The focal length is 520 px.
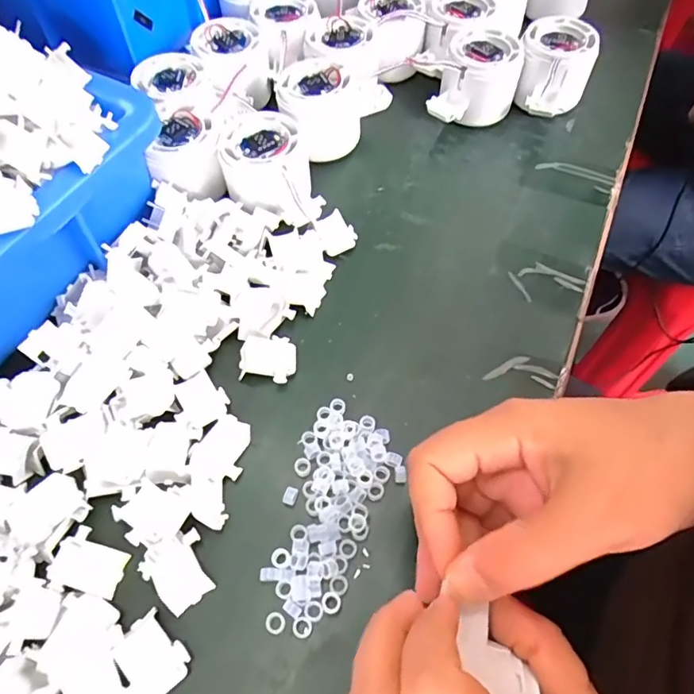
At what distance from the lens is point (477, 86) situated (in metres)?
0.392

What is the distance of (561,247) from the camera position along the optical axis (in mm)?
358

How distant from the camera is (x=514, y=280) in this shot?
343mm

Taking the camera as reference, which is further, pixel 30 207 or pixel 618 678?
pixel 618 678

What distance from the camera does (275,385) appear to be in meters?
0.304

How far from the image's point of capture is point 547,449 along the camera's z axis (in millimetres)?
202

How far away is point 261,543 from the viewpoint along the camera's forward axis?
25.9cm

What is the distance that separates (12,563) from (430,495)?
203 millimetres

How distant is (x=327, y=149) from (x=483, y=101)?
12.8 centimetres

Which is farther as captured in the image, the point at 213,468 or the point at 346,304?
the point at 346,304

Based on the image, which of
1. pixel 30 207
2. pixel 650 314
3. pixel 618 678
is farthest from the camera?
pixel 650 314

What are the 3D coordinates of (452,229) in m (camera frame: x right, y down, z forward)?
(0.073, -0.081, 0.362)

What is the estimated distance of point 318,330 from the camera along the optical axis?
32.7 cm

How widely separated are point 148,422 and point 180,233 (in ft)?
0.404

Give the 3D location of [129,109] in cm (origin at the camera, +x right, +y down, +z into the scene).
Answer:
(-12.8, -13.9, 30.6)

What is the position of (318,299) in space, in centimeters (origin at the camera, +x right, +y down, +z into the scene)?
(-1.8, -3.0, 33.6)

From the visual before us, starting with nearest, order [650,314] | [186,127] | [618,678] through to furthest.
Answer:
[618,678] < [186,127] < [650,314]

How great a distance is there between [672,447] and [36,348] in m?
0.307

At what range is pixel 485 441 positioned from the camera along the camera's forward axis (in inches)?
8.22

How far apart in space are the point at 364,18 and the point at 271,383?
0.306 m

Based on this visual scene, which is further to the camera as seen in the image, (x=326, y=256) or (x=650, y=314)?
(x=650, y=314)

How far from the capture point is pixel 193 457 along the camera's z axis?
278 millimetres

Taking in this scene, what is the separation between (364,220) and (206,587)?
0.252 m
